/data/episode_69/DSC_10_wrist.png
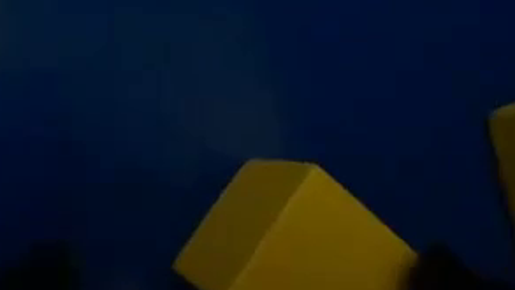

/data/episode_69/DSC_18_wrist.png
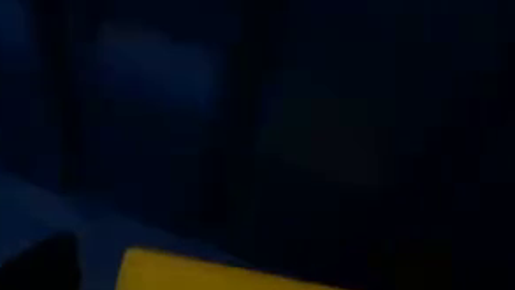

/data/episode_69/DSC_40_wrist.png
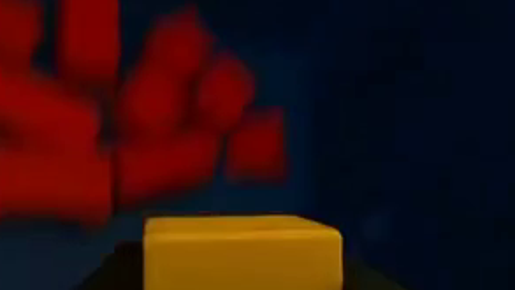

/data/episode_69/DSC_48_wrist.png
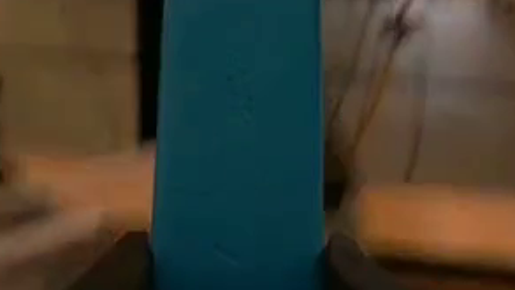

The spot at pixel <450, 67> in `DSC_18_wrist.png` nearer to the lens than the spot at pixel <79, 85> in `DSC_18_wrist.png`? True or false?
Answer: True.
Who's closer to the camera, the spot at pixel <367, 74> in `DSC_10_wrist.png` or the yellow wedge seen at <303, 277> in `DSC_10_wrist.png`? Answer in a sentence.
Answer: I'd say the yellow wedge seen at <303, 277> in `DSC_10_wrist.png`.
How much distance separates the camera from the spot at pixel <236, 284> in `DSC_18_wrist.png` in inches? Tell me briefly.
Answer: About 4.3 inches from the camera.
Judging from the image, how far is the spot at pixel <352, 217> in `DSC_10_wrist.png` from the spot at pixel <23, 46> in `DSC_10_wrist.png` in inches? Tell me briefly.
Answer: Estimated: 2.6 inches.
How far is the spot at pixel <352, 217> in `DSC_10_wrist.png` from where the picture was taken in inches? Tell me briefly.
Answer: About 3.9 inches.
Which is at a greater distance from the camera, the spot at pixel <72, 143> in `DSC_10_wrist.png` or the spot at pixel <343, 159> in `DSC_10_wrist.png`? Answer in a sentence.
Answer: The more distant is the spot at pixel <343, 159> in `DSC_10_wrist.png`.
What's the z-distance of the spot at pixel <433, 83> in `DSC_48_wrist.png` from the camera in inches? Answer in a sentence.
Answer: It's 100.0 inches away.
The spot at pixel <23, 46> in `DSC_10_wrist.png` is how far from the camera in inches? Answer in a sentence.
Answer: It's about 3.9 inches away.
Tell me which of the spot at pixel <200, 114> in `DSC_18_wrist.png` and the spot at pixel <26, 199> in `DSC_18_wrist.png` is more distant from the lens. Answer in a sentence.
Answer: The spot at pixel <26, 199> in `DSC_18_wrist.png` is further.
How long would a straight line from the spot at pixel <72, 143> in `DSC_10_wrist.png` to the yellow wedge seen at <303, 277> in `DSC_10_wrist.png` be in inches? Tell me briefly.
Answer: Around 1.9 inches.
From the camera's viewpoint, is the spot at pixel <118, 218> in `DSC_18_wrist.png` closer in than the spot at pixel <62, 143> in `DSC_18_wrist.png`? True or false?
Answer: False.
